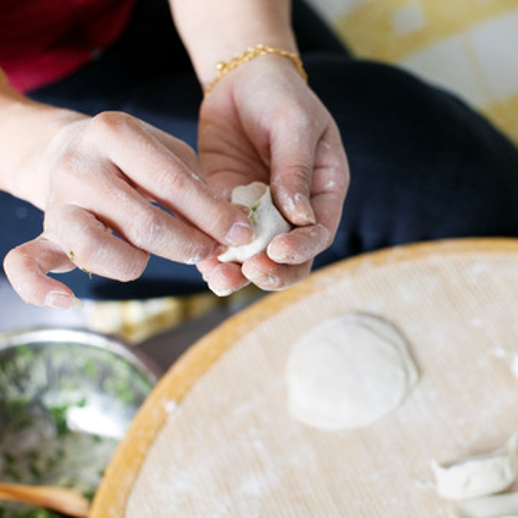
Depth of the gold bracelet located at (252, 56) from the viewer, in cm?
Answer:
About 70.9 centimetres
